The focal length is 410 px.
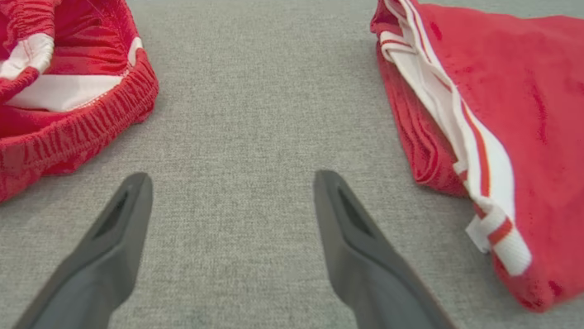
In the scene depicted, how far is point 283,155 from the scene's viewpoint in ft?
0.643

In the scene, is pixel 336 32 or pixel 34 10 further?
pixel 336 32

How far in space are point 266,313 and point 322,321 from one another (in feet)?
0.064

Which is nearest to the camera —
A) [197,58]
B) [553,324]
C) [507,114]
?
[553,324]

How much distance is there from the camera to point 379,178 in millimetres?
192

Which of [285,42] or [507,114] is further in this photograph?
[285,42]

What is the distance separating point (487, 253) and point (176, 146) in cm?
13.9

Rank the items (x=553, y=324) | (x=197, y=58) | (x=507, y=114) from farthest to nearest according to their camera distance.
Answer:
(x=197, y=58) → (x=507, y=114) → (x=553, y=324)

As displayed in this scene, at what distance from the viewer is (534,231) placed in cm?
15.2

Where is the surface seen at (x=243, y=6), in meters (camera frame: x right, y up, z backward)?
(-0.036, 0.120, -0.303)

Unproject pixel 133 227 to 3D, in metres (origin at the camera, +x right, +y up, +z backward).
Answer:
(-0.036, -0.015, -0.089)

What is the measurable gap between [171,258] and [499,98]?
0.164m

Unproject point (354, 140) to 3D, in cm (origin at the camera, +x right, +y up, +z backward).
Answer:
(3.0, 1.2, -20.7)

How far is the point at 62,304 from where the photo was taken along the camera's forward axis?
0.218ft

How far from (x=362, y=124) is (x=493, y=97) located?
0.194 feet

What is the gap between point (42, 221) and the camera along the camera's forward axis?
160 millimetres

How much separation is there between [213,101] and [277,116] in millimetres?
37

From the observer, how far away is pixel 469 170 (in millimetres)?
163

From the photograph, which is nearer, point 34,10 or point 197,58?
point 34,10

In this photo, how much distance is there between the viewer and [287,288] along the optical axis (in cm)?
15.3

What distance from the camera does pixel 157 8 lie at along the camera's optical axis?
0.966 ft

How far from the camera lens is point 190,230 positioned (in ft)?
0.539

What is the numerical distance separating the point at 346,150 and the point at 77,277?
148 millimetres
